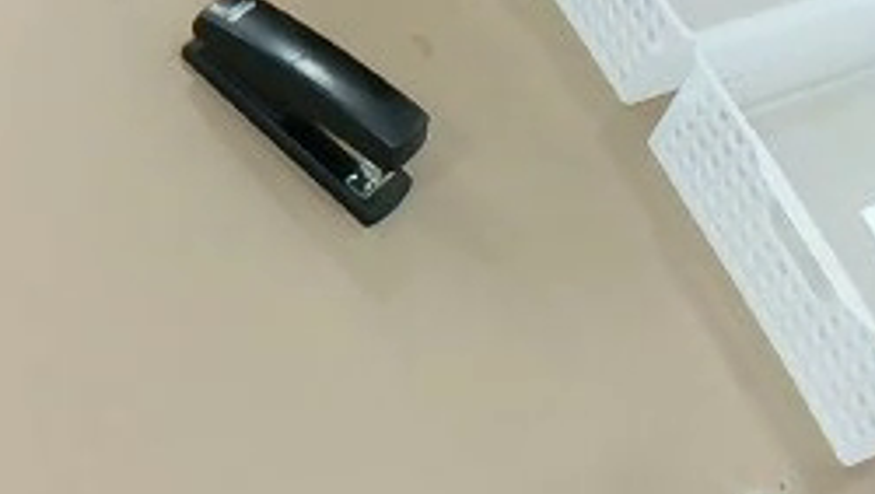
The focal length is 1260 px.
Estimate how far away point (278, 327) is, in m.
0.52
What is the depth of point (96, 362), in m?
0.49
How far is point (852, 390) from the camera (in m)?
0.54
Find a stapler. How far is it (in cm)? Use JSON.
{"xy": [306, 106], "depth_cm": 54.0}
